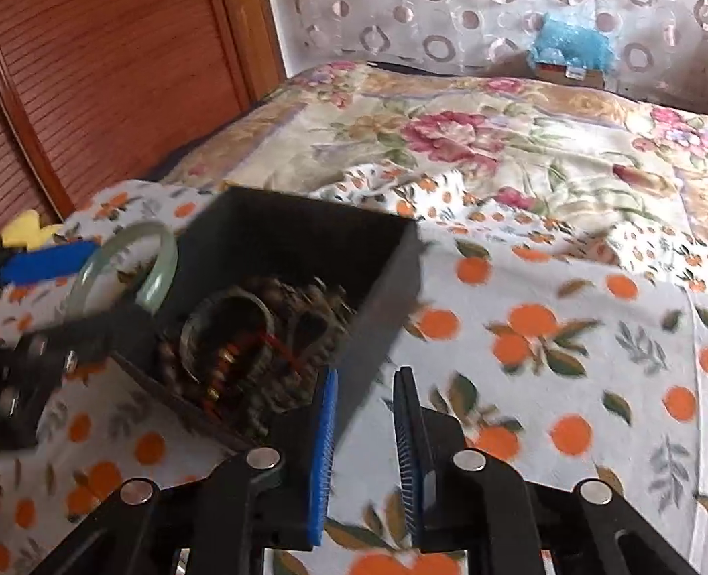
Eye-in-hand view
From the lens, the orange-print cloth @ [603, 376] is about 0.180 meters away.
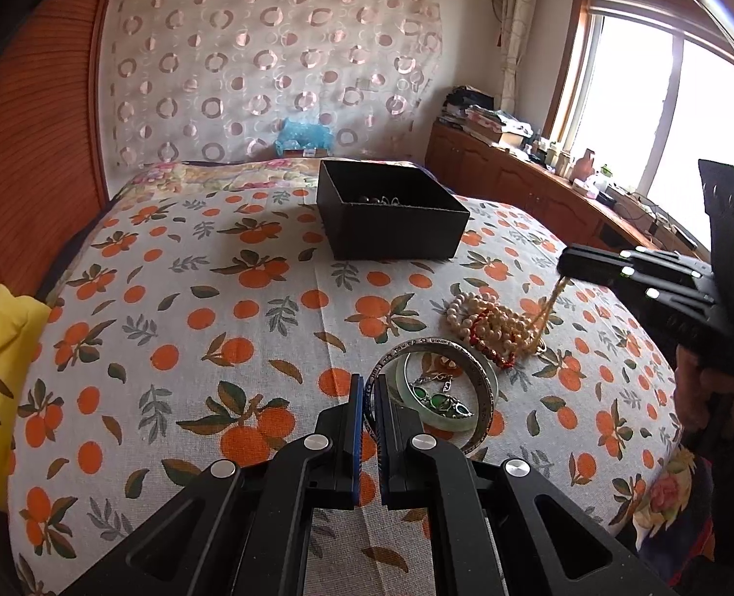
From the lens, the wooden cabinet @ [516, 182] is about 1.449 meters away.
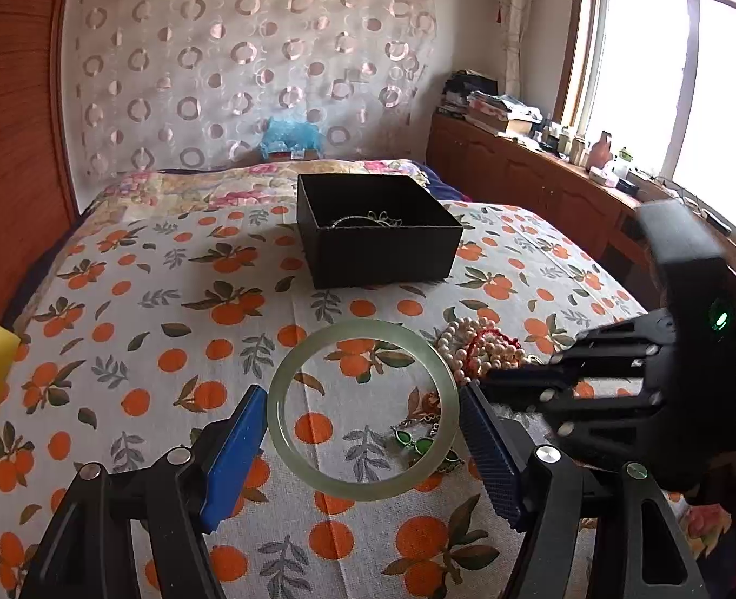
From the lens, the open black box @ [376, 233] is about 0.254 meters away.
